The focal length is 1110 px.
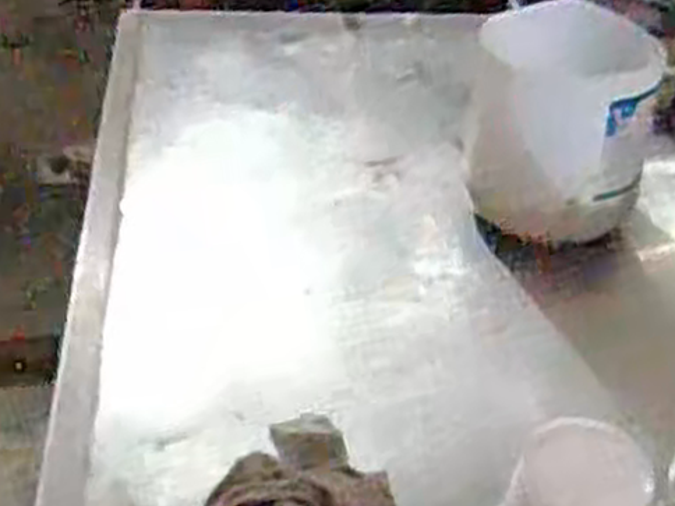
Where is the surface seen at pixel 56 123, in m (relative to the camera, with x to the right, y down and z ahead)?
(-0.213, -0.098, 0.832)

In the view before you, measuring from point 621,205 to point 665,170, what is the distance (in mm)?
228

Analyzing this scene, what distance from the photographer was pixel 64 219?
864mm

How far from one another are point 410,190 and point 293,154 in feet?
0.441

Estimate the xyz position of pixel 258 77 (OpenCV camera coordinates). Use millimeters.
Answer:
(-84, -187, 1170)

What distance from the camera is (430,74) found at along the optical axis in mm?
1124

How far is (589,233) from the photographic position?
3.152 feet

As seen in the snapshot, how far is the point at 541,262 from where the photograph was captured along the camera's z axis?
98.9 cm

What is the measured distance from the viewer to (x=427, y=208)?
1.013 meters

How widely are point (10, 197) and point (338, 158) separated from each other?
0.349 m

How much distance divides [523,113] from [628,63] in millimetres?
129

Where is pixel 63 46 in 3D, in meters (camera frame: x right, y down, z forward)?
(-0.201, -0.152, 0.804)

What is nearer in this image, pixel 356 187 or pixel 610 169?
pixel 610 169

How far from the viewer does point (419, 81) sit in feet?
3.686

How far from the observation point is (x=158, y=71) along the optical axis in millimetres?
1140

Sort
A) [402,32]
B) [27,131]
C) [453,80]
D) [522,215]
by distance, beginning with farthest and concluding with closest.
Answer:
[402,32], [453,80], [522,215], [27,131]

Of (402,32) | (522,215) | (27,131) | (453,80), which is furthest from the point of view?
(402,32)

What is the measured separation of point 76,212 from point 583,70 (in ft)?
1.468

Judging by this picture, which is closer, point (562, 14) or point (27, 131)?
point (27, 131)

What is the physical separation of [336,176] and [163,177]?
0.170 m

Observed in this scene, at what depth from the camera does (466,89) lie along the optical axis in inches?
42.24

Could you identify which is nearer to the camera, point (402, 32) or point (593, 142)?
point (593, 142)

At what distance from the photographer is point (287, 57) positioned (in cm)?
118.2
